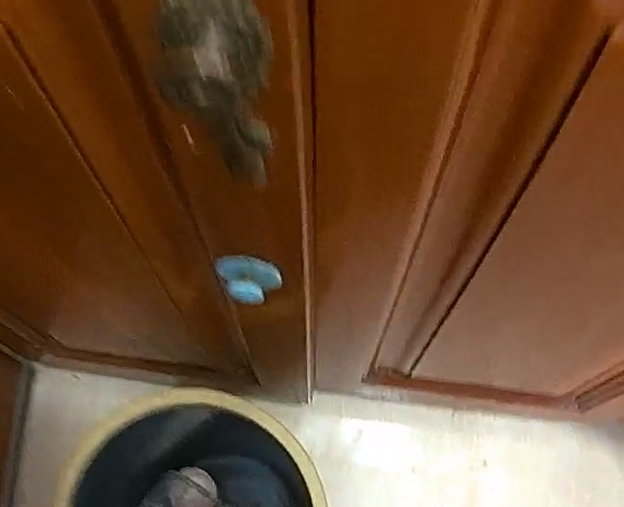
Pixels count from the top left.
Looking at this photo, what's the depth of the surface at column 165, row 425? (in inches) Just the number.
20.1
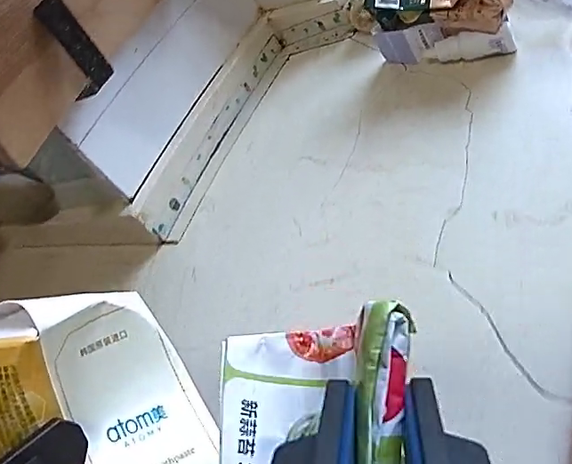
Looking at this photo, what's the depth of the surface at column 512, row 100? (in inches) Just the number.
13.6
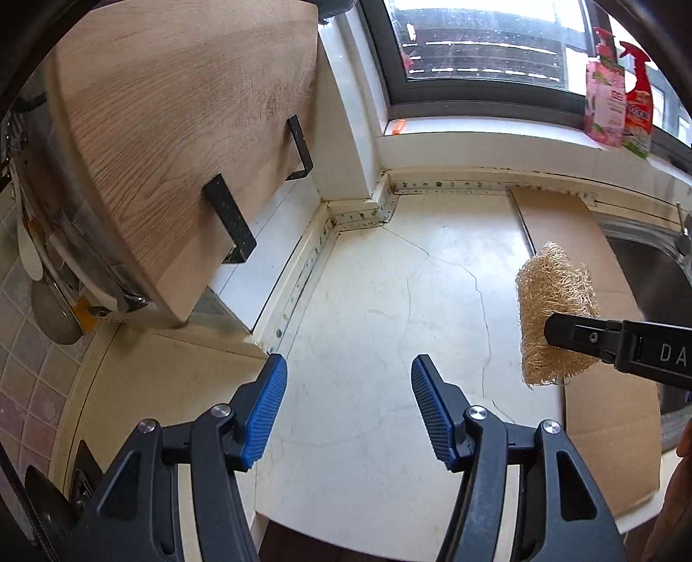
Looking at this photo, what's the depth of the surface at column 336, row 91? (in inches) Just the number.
10.7
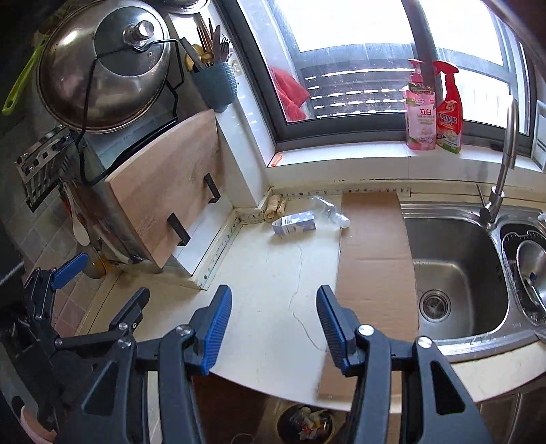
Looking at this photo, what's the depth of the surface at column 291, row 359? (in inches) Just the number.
12.8
